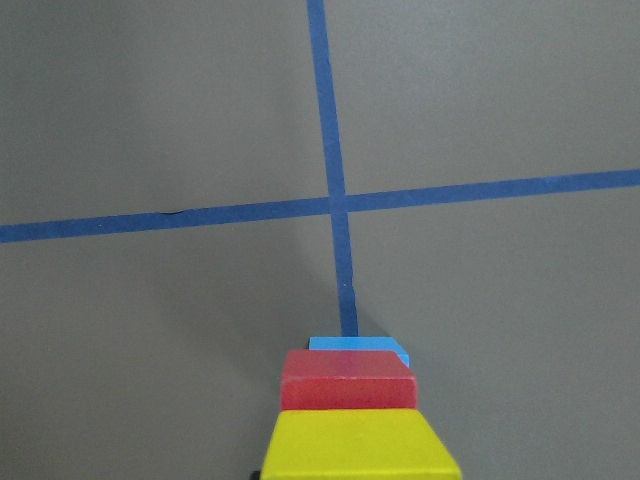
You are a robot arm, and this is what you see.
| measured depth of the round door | Not visible. |
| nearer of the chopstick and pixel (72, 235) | Can't see any chopstick. |
| the red block camera distance | 171 millimetres. |
| farther item, the yellow block vs pixel (332, 272) | Pixel (332, 272). |
